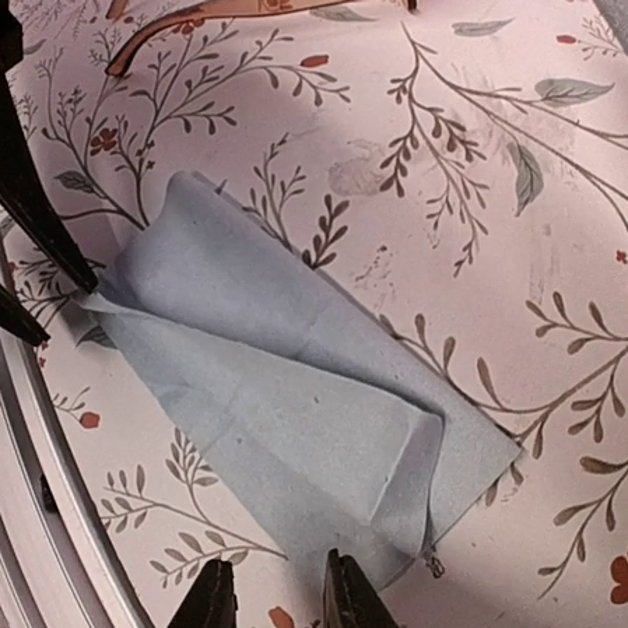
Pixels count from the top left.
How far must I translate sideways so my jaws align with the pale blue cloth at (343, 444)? right by 1.7 centimetres
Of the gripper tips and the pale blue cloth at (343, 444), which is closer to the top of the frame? the pale blue cloth at (343, 444)
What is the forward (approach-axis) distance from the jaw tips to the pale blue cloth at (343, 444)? approx. 3.3 centimetres
